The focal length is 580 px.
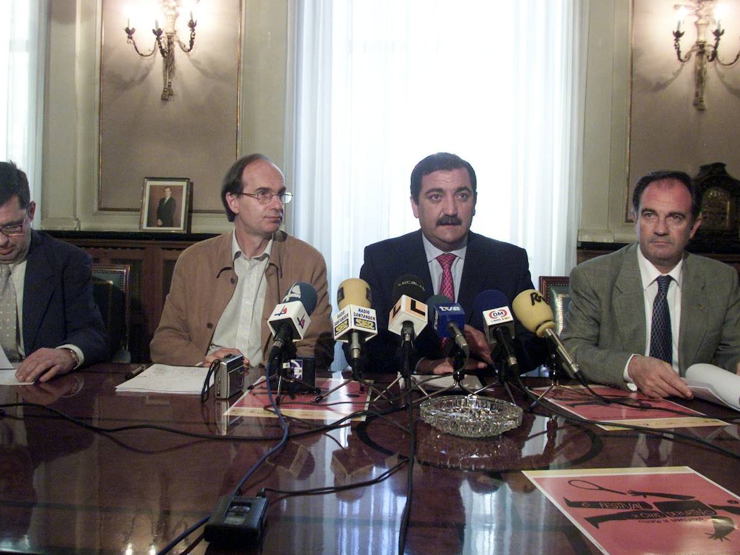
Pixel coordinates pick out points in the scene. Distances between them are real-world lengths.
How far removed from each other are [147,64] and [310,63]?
1.12 m

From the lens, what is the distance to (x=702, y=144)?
13.0ft

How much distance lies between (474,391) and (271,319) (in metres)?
0.52

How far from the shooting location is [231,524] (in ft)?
2.24

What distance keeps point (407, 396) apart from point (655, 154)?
332cm

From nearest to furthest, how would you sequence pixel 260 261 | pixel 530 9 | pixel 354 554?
pixel 354 554, pixel 260 261, pixel 530 9

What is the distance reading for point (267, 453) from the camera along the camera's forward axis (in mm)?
976

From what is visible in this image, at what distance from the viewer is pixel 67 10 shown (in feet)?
12.7

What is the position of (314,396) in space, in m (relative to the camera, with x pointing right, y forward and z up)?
(-0.13, 1.39, -0.28)

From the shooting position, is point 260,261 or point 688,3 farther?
point 688,3

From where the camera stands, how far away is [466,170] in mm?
2234

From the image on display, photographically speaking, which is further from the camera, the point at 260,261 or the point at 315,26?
the point at 315,26

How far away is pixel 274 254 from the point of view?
226 centimetres

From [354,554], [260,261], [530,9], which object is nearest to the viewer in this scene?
[354,554]

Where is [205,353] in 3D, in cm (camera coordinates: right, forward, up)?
(-61, 213, -28)

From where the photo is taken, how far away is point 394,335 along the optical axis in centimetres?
202

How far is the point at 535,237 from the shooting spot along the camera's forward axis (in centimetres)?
388

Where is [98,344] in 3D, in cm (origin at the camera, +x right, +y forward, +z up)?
(-88, 186, -22)

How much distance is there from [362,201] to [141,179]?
1.53 meters

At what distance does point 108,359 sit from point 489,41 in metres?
3.11

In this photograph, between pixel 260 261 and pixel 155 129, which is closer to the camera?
pixel 260 261

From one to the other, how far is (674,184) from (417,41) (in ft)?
7.71

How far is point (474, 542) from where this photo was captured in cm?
70
